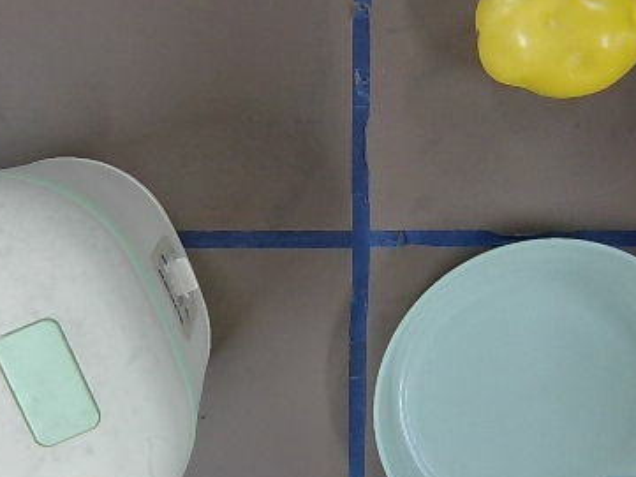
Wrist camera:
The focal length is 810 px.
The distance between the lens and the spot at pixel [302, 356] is 49.8 centimeters.
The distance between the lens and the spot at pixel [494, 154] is 47.9 centimeters.
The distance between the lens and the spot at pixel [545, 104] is 47.5 centimeters.
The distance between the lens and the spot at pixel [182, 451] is 32.5 centimeters.
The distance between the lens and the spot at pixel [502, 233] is 48.9 centimeters.
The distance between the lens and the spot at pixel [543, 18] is 41.7 centimeters.
